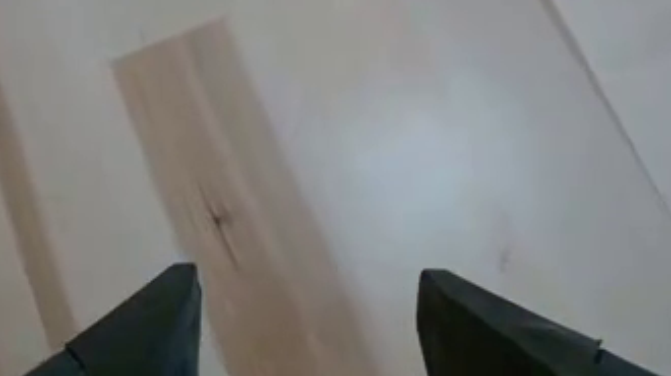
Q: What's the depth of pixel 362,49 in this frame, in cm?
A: 20.3 centimetres
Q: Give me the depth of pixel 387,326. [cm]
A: 18.6 centimetres
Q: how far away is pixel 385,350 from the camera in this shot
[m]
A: 0.185 metres
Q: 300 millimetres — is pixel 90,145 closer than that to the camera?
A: yes
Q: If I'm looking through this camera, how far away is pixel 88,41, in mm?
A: 195 millimetres
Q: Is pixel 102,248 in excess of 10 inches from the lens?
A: no
